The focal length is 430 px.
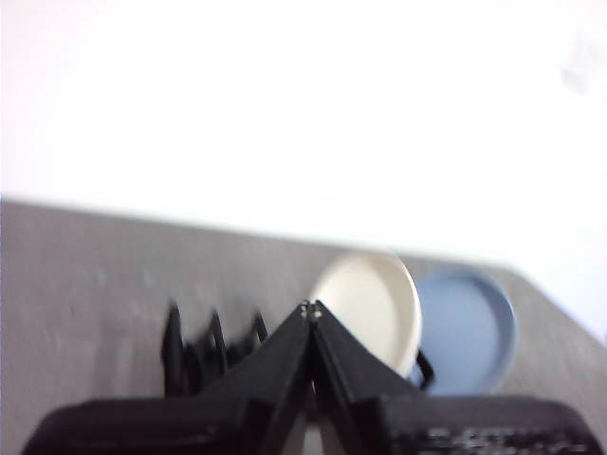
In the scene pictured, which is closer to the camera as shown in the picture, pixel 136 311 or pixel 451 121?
pixel 136 311

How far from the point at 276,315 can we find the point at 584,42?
78.2 centimetres

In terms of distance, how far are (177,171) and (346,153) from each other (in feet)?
1.043

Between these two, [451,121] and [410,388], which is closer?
[410,388]

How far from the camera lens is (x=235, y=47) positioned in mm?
681

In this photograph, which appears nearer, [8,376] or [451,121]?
[8,376]

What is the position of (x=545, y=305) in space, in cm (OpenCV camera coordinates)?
(53.6, 17.8, 98.7)

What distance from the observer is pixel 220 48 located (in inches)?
26.61

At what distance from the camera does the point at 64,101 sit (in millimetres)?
654

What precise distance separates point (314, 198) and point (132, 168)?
344 mm

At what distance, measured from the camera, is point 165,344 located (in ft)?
1.723

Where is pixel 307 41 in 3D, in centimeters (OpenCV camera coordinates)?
(-0.5, -30.5, 70.6)

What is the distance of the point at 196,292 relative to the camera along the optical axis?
25.61 inches

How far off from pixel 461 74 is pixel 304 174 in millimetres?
347

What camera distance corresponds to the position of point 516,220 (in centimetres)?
103.5

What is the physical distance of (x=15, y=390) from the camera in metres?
0.432

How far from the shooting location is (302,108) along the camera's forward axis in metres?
0.764
